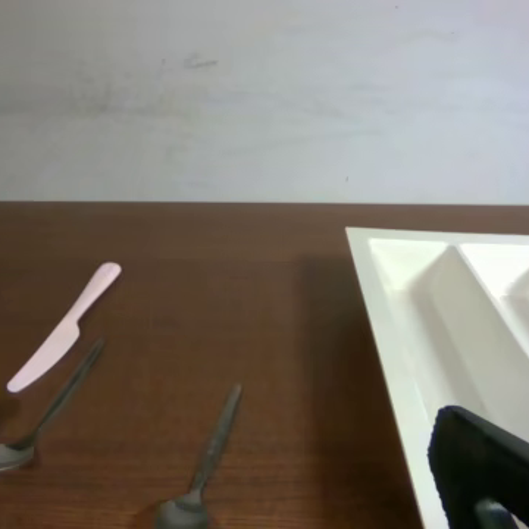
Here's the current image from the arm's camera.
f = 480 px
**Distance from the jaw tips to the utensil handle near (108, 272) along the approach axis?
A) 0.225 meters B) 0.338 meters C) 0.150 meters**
B

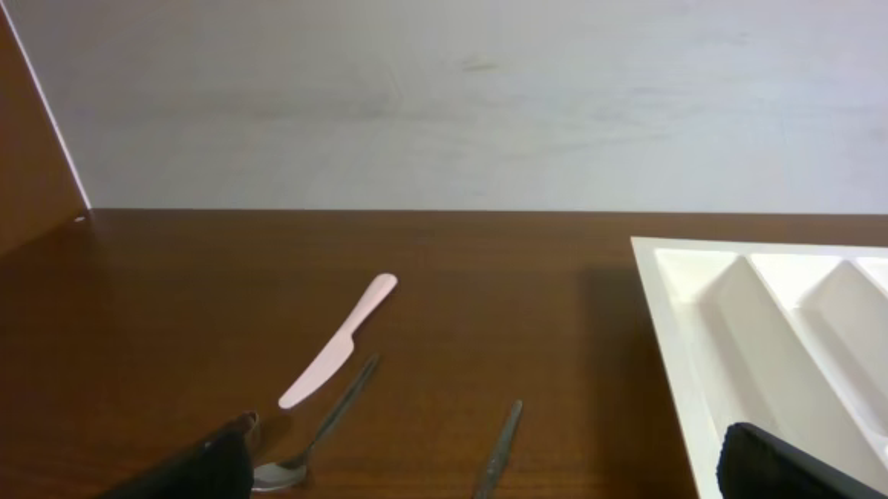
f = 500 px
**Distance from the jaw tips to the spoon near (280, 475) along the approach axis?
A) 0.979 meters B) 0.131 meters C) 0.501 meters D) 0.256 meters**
B

